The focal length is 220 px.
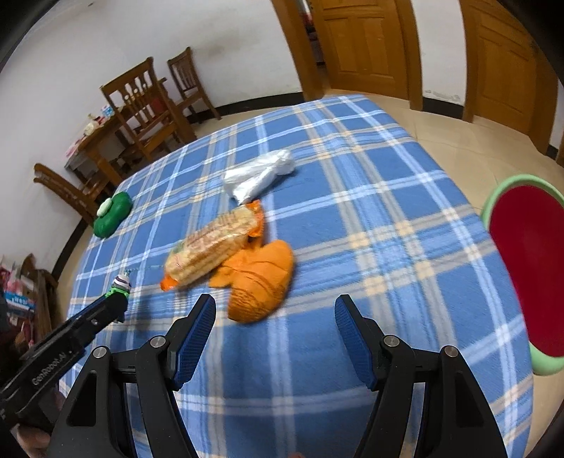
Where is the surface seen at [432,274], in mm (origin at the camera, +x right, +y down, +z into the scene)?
(104, 22, 118)

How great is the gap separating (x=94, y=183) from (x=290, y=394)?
1867 mm

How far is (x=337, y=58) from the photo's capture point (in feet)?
4.546

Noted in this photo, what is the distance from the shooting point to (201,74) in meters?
1.625

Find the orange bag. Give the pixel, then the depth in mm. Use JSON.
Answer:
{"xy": [261, 282], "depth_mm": 133}

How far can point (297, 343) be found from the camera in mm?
125

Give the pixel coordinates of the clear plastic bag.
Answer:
(259, 174)

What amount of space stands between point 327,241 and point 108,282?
275 mm

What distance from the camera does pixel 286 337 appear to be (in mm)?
129

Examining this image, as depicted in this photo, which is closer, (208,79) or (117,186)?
(117,186)

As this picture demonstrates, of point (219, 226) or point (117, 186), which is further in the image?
point (117, 186)

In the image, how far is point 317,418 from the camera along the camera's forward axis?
0.306ft

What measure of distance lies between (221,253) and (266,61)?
6.344 feet

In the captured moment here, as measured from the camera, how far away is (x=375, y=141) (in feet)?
0.697

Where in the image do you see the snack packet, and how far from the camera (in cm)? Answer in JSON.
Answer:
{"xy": [215, 243], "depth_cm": 15.8}

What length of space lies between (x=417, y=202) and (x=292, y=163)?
4.82 inches

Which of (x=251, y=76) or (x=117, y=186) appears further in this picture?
(x=251, y=76)

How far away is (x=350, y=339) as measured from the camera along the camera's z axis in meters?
0.088

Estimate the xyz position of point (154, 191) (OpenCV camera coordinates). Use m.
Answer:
(-0.202, -0.081, 0.311)

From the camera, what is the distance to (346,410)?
9.1 centimetres
